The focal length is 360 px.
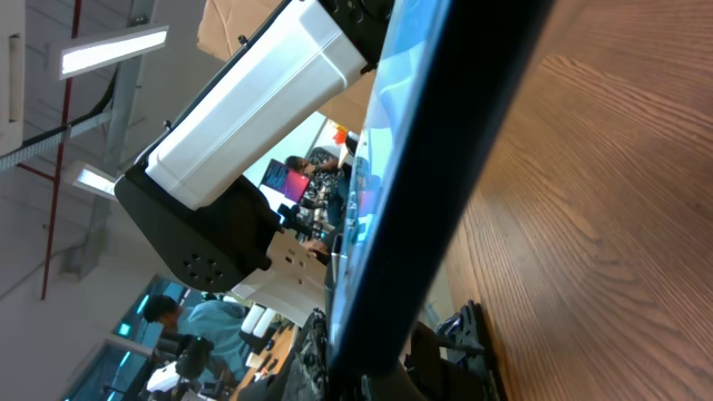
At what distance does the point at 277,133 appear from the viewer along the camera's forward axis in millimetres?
253

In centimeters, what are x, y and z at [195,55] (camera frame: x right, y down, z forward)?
(-138.7, -126.1, 315.5)

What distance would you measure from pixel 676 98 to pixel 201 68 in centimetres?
344.7

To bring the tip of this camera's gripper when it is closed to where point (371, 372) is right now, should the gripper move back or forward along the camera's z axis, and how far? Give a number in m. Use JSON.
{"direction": "back", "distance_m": 0.032}

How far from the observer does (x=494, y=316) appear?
20.81 inches

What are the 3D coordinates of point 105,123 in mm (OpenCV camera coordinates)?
(-2137, -652, 3085)

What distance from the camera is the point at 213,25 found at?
772 mm

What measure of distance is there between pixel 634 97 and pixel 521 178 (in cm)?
19.6

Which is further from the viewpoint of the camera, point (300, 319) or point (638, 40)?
point (638, 40)

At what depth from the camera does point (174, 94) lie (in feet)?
10.85

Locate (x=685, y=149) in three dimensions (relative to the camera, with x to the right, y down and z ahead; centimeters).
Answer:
(35.6, -5.3, 38.4)

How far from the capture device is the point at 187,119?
0.26 m

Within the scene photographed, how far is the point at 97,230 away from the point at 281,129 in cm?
409.1

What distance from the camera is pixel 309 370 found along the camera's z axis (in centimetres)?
6.3

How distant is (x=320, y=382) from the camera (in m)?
0.06

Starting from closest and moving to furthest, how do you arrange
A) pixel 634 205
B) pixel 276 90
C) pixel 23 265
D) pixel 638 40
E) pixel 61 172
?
1. pixel 276 90
2. pixel 634 205
3. pixel 638 40
4. pixel 61 172
5. pixel 23 265

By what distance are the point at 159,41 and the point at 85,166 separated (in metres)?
1.12

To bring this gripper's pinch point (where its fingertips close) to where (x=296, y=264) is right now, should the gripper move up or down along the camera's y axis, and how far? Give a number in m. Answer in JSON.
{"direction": "down", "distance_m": 0.028}

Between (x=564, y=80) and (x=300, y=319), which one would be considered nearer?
(x=300, y=319)

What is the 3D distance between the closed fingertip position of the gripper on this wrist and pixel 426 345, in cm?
35.3

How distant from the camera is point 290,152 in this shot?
3.91m

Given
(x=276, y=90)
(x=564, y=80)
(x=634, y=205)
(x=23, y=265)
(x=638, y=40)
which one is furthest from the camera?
(x=23, y=265)

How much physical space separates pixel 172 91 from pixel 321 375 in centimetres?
377.0

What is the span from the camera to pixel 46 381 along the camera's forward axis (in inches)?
129.72

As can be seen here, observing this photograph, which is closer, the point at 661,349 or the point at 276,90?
the point at 276,90

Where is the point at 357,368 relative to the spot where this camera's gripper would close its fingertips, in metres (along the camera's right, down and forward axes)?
(0.001, -0.003, -0.027)

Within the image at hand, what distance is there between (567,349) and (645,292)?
3.99 inches
